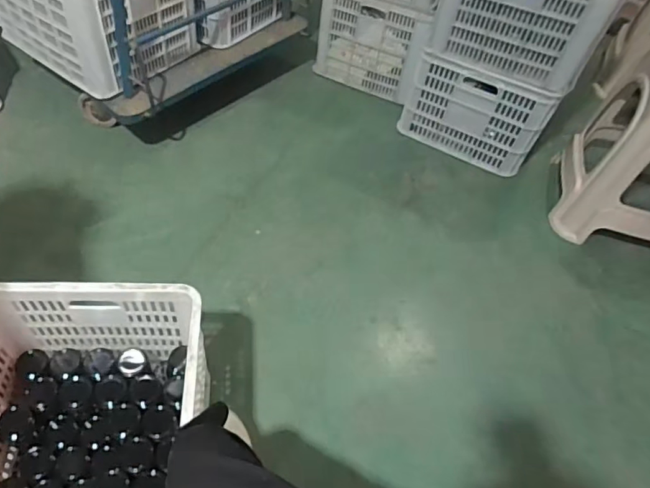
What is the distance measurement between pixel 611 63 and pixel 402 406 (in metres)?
1.422

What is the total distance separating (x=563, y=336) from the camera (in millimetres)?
1279

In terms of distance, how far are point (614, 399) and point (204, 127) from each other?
4.353 feet

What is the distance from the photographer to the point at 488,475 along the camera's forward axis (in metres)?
0.989

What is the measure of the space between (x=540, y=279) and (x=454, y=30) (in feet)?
2.263

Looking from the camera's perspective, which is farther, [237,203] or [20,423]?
[237,203]

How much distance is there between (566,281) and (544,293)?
9.0 centimetres

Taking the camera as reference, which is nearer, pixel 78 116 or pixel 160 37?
pixel 160 37

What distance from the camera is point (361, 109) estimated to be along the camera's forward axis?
165.9 centimetres

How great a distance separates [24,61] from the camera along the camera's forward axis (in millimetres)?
1622

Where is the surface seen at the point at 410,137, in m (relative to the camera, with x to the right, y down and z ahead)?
(0.263, -0.343, 1.639)

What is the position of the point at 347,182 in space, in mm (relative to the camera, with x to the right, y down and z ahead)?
(58, -185, 1505)

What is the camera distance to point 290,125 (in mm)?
1572

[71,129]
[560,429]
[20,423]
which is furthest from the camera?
[71,129]

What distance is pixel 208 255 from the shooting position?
4.279 feet

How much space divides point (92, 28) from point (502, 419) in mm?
1334

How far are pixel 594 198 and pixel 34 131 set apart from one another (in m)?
1.647

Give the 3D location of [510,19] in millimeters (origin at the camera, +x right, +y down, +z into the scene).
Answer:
(443, -549, 1274)

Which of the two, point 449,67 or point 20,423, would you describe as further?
point 449,67

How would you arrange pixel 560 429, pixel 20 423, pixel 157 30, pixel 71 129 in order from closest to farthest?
pixel 20 423 → pixel 560 429 → pixel 157 30 → pixel 71 129

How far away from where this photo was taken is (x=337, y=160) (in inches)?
60.43

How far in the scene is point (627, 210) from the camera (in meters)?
1.377

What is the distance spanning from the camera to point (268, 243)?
135.8 cm
